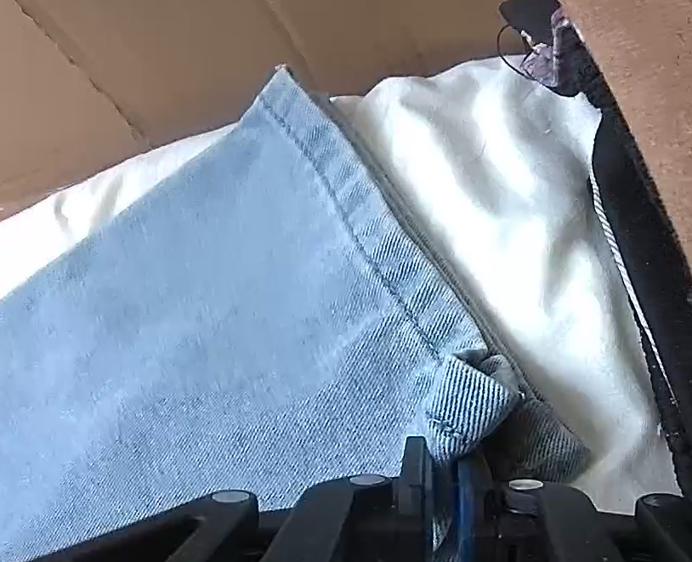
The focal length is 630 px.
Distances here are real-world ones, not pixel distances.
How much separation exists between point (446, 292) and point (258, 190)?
0.114 meters

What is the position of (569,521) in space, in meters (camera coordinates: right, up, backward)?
(0.032, -0.036, -0.084)

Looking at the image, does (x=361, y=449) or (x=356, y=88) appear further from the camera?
(x=356, y=88)

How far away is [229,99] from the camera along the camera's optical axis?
0.338m

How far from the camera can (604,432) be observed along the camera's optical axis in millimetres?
171

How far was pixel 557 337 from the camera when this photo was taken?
0.631ft

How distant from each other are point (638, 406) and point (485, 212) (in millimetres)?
90

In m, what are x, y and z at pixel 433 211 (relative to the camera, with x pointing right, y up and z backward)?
(0.032, 0.026, -0.235)

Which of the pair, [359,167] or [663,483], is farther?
[359,167]

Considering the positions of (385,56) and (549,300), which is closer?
(549,300)

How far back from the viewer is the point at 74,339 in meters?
0.297

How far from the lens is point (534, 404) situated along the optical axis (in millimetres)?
174

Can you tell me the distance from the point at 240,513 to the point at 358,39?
25.8 centimetres

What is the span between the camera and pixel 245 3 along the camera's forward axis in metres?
0.284

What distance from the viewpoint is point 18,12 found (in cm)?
29.3

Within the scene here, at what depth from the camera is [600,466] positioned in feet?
0.547

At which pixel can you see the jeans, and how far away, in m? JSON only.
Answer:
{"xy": [464, 398], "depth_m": 0.154}

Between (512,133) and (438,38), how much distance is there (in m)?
0.080
